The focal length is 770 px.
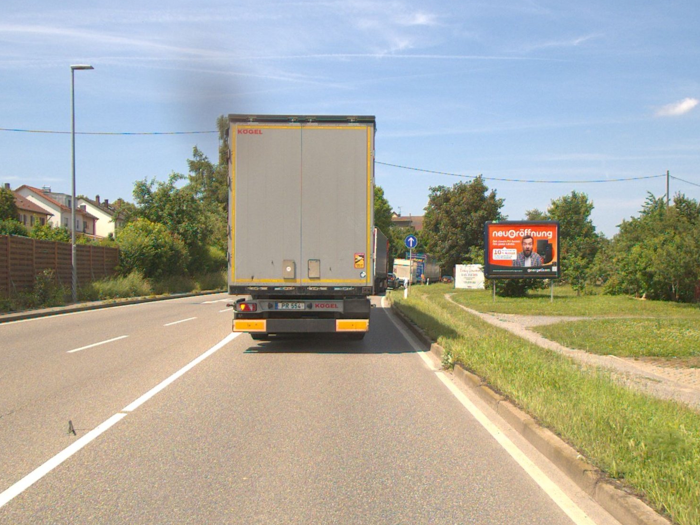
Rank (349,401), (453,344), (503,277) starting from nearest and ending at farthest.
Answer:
(349,401) < (453,344) < (503,277)

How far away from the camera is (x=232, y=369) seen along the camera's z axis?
1133 centimetres

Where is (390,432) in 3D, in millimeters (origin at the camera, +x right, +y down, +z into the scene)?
(372, 1498, 7064)

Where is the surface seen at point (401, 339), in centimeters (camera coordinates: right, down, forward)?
(109, 154, 1617)

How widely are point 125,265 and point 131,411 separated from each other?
90.2ft

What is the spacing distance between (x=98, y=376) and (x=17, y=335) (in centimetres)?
661

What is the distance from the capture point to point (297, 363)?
493 inches

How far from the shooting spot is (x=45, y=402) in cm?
852

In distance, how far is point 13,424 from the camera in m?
7.36

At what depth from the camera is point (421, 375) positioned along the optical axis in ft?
35.6

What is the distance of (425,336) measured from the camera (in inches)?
609

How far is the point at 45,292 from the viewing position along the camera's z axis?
24531 mm

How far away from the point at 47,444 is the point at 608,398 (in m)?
5.15

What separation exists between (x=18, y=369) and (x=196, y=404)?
4046 millimetres

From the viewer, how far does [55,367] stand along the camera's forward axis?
1132 centimetres

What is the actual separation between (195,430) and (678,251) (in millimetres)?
33154

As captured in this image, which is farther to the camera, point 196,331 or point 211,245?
point 211,245

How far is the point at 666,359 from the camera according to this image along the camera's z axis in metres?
16.4

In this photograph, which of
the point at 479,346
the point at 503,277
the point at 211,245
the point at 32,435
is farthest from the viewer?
the point at 211,245

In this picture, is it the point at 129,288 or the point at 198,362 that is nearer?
the point at 198,362

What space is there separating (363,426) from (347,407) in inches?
33.7

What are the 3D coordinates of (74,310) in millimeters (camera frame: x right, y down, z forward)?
(-8433, 1399, 23480)

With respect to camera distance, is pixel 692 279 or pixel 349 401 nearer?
pixel 349 401
